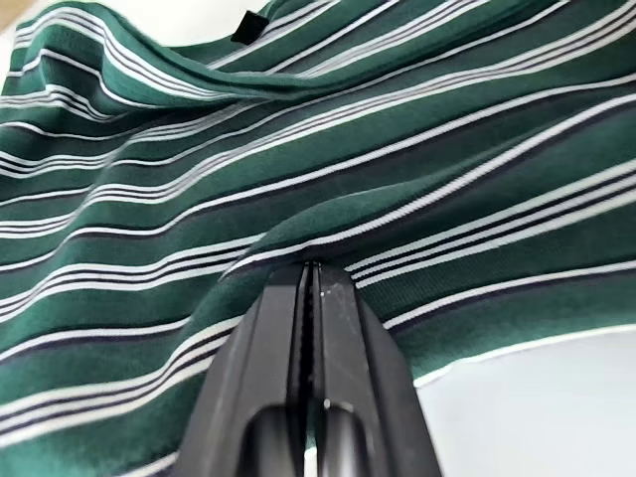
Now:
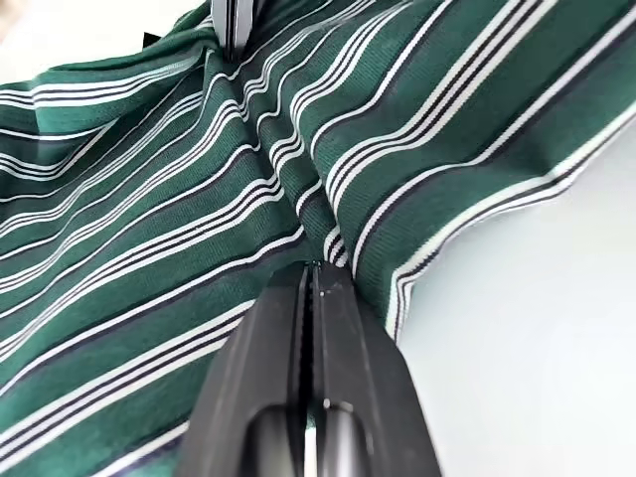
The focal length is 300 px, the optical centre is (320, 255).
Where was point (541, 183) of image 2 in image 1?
out of view
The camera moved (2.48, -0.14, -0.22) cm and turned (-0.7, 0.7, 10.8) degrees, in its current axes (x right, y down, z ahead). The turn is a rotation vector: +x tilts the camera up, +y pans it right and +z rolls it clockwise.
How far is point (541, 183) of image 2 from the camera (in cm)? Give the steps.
Match in image 1: out of view, so can't triangulate
Depth ≈ 9.1 cm
